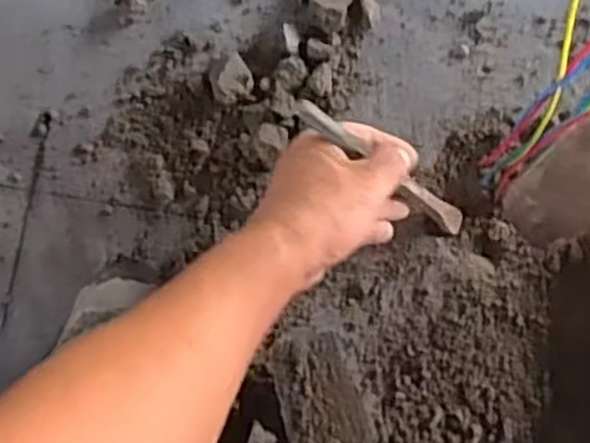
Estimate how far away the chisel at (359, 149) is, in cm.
55.8
